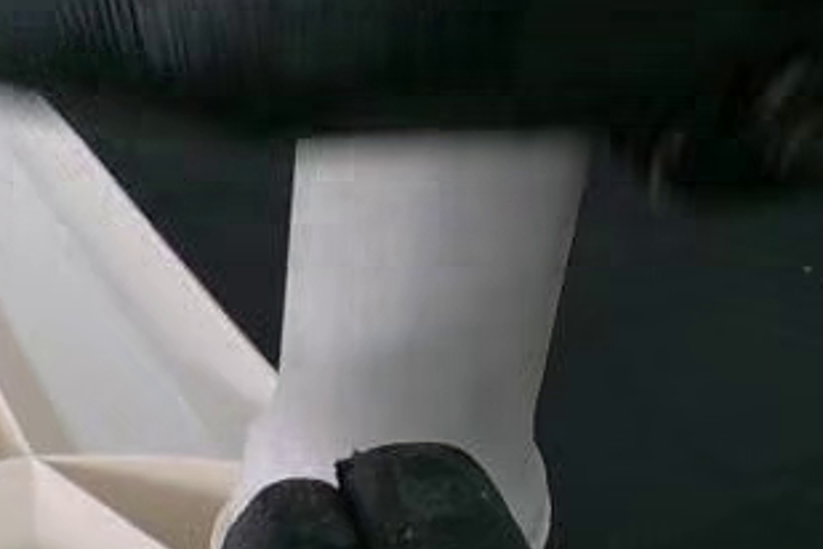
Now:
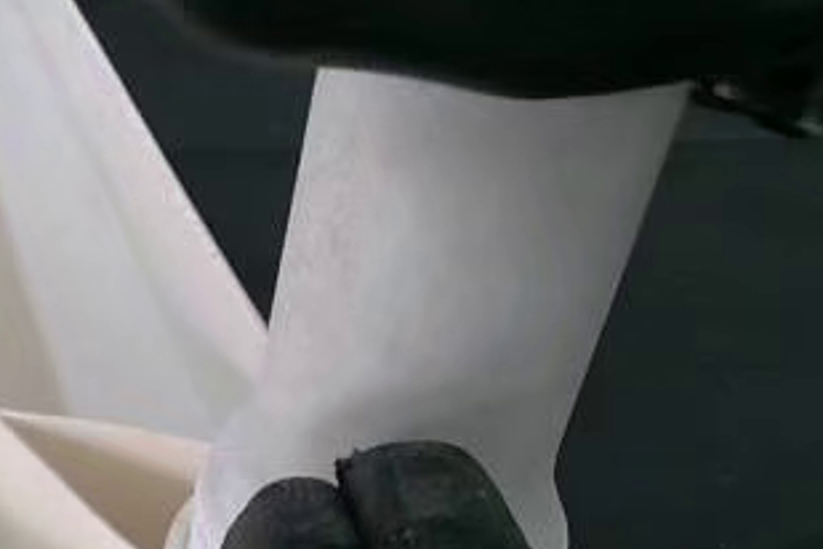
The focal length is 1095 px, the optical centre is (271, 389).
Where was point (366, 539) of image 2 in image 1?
on the gripper
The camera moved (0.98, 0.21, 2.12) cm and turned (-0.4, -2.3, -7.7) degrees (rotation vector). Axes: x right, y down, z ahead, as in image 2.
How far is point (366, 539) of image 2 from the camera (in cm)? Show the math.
Match in image 1: it moves with the camera, so can't triangulate
Depth by eye: about 8.0 cm
